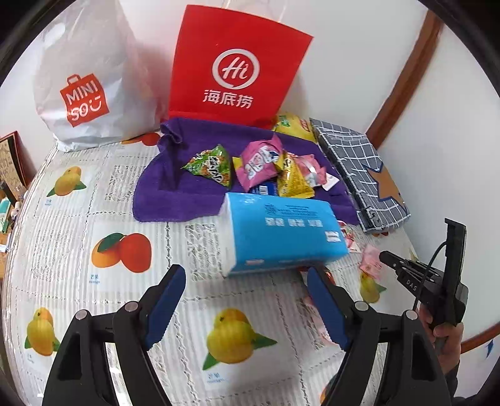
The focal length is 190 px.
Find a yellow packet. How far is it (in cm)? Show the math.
Position in the image: (292, 185)
Endpoints: (277, 189), (301, 173)
Apparent size = √((301 − 277)² + (189 − 173)²) = 29 px
Real size ≈ 4.8 cm
Distance from the camera = focal length × real size / apparent size = 190 × 4.8 / 29 = 31.4 cm
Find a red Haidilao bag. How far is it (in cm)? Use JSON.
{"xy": [233, 72], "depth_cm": 27.6}
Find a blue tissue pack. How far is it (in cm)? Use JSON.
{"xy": [268, 233], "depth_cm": 20.1}
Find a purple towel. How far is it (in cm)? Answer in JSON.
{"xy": [169, 193], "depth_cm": 22.1}
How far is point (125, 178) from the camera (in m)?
0.257
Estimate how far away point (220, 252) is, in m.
0.234
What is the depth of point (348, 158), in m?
0.460
